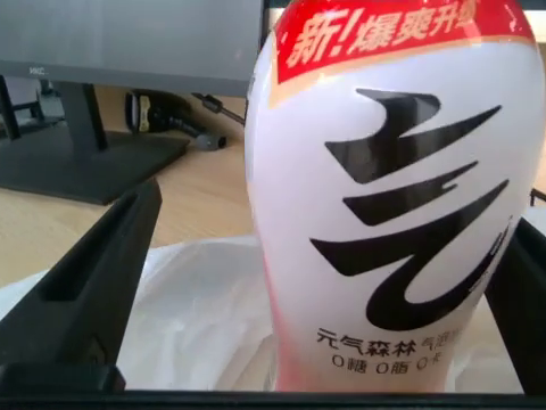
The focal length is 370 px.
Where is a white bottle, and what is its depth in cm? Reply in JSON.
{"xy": [398, 95], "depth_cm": 6.0}
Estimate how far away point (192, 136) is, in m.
0.532
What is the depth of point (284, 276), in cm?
8.2
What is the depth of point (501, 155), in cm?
6.5
